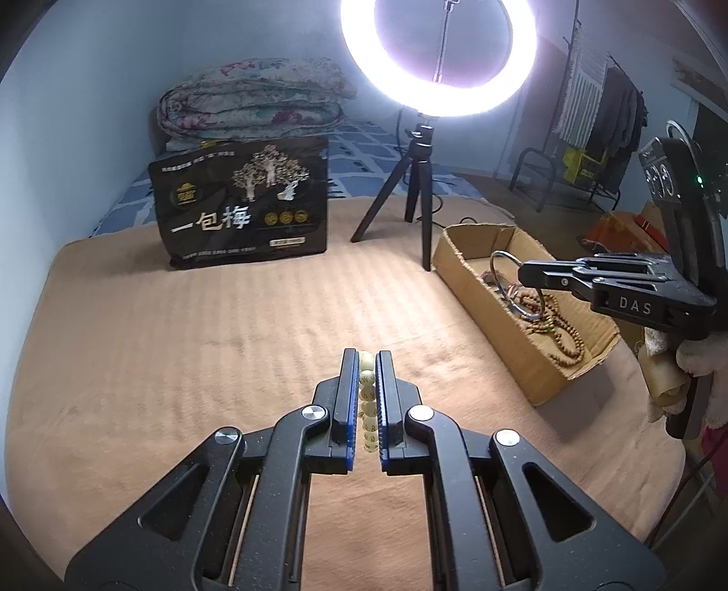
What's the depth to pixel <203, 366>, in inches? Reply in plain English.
Roughly 9.7 inches.
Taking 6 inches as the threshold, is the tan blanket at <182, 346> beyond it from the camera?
yes
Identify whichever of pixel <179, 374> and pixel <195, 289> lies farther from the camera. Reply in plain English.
Pixel <195, 289> is further.
